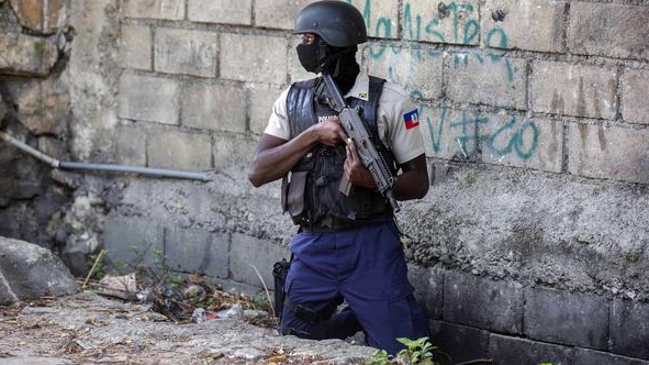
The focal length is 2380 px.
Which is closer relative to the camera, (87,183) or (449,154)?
(449,154)

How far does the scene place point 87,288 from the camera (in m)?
13.5

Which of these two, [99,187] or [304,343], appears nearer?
[304,343]

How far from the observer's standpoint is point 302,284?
10787mm

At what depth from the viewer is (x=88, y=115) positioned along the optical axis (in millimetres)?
15209

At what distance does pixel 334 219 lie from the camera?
1059 centimetres

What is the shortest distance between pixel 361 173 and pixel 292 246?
2.99 feet

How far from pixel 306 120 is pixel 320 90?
15cm

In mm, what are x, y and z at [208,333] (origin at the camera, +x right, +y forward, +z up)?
(-544, 11130, -706)

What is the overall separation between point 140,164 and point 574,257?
4.21 metres

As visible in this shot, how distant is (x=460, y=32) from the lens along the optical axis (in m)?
12.0

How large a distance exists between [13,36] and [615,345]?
515cm

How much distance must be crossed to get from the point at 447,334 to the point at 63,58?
4.07 m

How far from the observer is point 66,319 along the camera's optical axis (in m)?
11.6

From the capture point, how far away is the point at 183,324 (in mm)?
11681

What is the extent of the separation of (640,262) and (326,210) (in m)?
1.53

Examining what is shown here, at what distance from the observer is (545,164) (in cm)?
1160

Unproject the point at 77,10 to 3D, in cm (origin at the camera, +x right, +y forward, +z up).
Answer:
(-156, 1504, 108)

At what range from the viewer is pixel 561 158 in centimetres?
1149

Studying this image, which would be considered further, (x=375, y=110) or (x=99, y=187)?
(x=99, y=187)

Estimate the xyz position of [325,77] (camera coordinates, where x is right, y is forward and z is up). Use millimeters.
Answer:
(5, 10547, 464)
